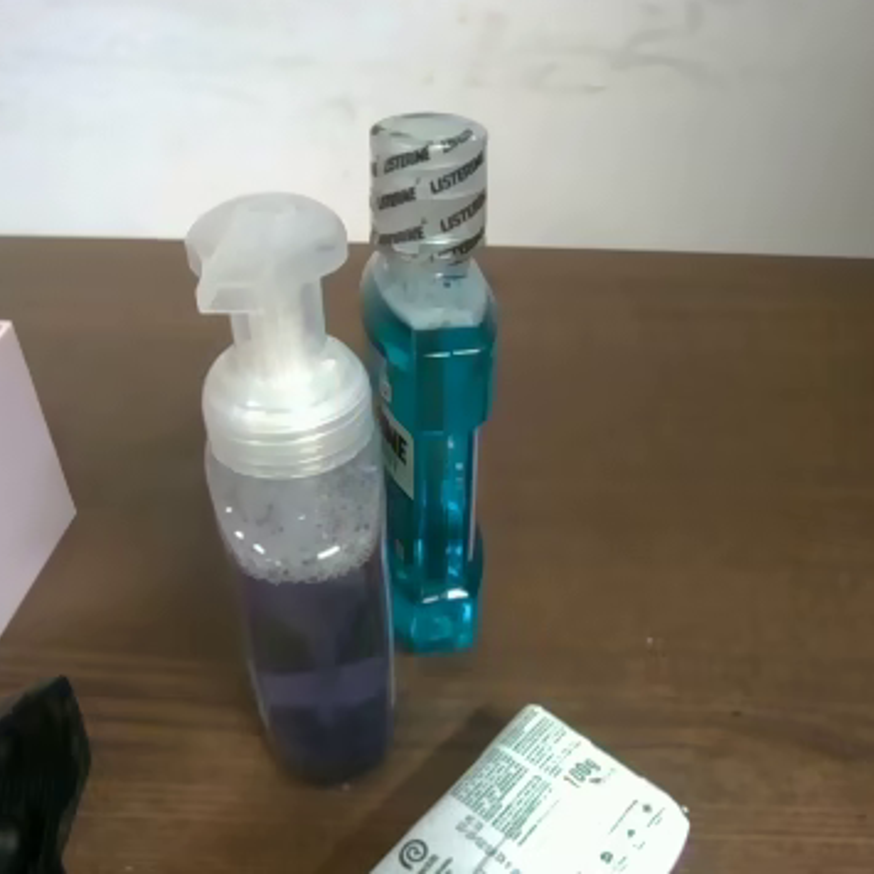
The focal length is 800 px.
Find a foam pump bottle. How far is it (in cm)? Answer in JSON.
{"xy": [289, 530], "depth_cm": 18.8}
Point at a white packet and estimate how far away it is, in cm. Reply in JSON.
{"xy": [552, 803], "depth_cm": 20.9}
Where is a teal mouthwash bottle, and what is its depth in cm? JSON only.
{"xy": [432, 409], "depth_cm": 22.2}
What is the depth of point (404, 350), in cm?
21.6
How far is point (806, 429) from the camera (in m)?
0.412
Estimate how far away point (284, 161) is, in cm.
56.8
